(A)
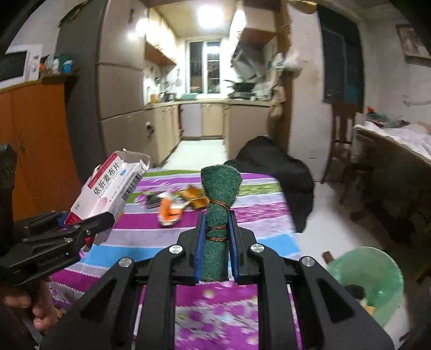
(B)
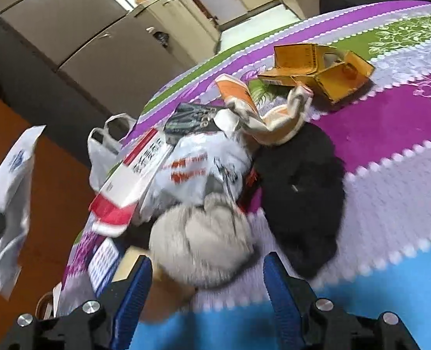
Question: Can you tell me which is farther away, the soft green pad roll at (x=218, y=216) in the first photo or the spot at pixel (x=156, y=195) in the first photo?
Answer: The spot at pixel (x=156, y=195) in the first photo.

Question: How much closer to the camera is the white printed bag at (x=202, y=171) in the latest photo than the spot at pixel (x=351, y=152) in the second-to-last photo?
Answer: 77.4 cm.

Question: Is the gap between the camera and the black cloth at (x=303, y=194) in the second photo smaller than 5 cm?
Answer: No.

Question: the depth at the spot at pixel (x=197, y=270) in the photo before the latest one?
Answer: Approximately 6.9 cm.

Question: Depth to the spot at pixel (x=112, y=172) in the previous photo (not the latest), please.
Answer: Approximately 18.1 cm.

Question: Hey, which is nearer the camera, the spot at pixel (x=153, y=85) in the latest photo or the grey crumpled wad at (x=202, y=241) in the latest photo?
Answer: The grey crumpled wad at (x=202, y=241) in the latest photo.

